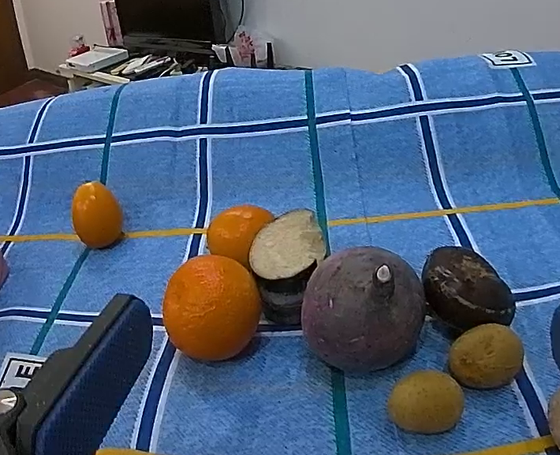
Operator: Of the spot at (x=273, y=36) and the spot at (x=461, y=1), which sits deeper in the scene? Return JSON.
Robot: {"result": "spot at (x=273, y=36)"}
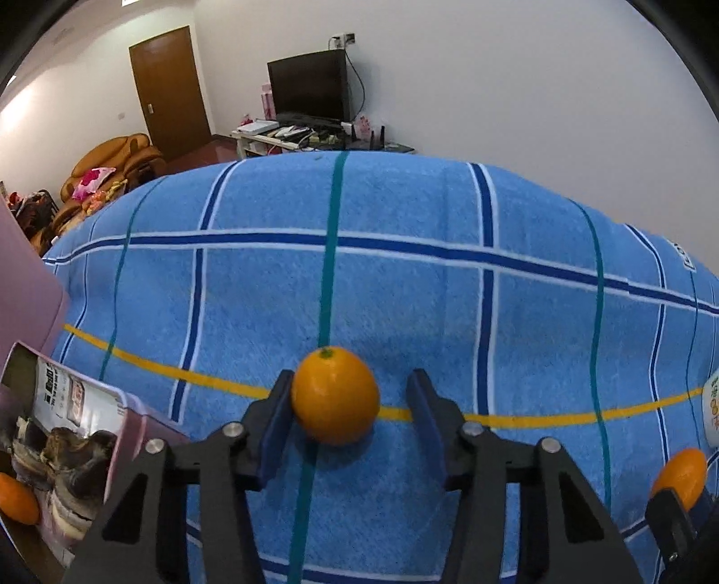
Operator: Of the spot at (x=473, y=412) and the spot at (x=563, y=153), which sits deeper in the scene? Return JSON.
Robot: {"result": "spot at (x=563, y=153)"}
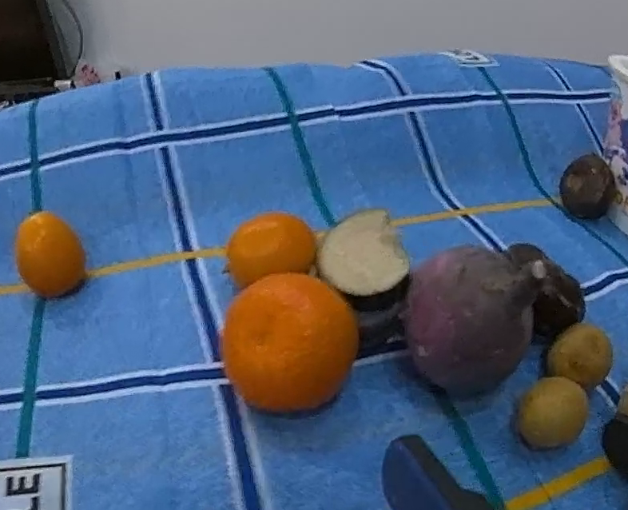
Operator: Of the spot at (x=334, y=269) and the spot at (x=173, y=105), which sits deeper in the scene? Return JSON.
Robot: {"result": "spot at (x=173, y=105)"}
